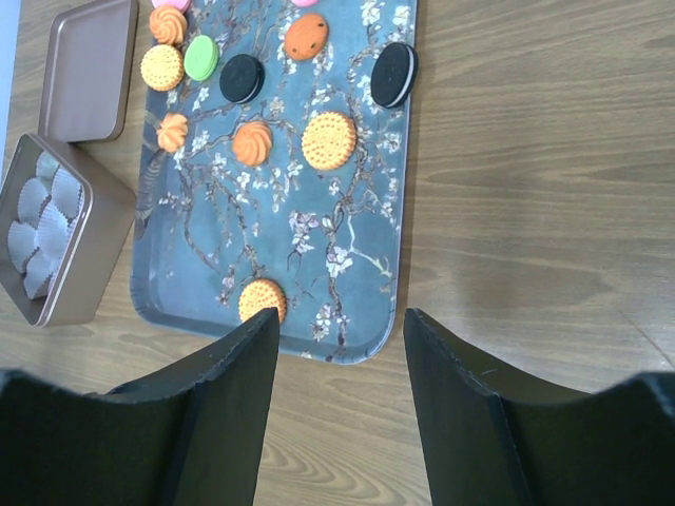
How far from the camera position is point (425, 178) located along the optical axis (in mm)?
313

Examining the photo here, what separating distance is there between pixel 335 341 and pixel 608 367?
0.622 ft

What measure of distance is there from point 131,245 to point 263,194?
0.207 m

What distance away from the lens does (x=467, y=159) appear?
0.299 meters

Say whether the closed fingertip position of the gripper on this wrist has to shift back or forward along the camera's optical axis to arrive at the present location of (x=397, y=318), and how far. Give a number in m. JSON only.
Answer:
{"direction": "forward", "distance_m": 0.166}

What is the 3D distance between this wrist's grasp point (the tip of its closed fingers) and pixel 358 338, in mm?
186

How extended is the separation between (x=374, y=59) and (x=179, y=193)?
243mm

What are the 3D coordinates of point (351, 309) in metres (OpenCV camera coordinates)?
(0.008, 0.043, 0.333)

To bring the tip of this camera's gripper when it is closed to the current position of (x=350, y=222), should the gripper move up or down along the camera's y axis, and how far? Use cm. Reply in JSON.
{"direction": "up", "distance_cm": 4.4}

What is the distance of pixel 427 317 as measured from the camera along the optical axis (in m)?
0.123

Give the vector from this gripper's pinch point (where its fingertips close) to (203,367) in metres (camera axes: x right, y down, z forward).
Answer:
(-0.028, 0.007, -0.062)

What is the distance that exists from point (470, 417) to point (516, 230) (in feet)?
0.776

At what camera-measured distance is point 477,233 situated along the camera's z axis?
0.293m

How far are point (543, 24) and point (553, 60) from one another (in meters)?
0.027

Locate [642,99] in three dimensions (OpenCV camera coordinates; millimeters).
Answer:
(185, -96, 250)

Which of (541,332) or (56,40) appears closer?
(541,332)

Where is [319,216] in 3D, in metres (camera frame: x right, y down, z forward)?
(-0.019, -0.033, 0.351)

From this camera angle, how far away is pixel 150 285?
1.489 feet

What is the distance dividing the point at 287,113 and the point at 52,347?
463mm

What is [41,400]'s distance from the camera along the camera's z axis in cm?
3.8

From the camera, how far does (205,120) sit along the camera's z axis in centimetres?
42.4

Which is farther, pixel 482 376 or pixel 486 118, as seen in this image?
pixel 486 118

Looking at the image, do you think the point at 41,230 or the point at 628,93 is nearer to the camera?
the point at 628,93

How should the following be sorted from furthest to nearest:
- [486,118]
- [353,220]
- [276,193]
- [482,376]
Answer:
1. [276,193]
2. [353,220]
3. [486,118]
4. [482,376]

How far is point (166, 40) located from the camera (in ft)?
1.452

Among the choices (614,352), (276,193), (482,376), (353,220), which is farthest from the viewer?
(276,193)

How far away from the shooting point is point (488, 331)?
0.285 meters
